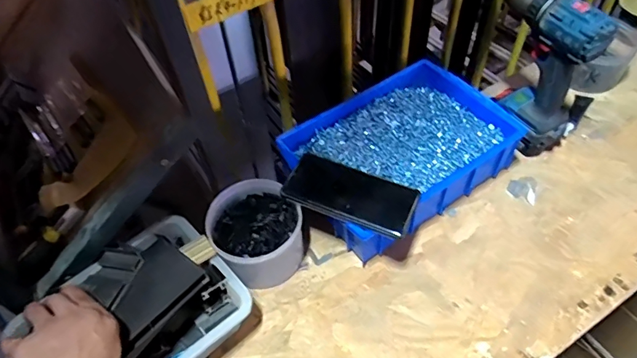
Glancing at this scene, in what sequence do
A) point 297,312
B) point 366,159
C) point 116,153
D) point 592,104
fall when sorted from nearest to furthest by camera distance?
1. point 116,153
2. point 297,312
3. point 366,159
4. point 592,104

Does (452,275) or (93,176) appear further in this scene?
(452,275)

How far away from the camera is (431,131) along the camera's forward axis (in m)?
0.68

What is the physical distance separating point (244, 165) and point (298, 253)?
1.170 feet

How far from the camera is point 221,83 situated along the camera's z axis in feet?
2.53

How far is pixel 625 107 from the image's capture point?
0.76 m

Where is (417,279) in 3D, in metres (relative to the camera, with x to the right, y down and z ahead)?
(0.129, 0.131, 0.599)

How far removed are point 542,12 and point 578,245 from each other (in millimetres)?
310

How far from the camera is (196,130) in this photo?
0.50m

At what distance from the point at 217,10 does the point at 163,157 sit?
22.8cm

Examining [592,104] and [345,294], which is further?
[592,104]

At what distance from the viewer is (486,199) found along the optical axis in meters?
0.67

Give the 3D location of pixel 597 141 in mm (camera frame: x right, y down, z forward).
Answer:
(439, -58, 723)

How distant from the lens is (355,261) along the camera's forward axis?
618mm

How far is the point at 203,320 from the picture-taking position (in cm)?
54.2

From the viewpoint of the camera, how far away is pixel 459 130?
2.225ft

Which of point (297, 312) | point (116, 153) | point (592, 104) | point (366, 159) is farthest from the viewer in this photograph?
point (592, 104)

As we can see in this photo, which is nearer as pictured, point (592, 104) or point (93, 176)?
point (93, 176)

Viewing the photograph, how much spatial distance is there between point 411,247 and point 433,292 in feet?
0.23

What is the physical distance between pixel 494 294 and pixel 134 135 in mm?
475

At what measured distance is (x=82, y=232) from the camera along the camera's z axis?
537 millimetres

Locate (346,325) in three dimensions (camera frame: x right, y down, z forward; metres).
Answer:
(0.034, 0.180, 0.564)

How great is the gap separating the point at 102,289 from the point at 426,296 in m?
0.38
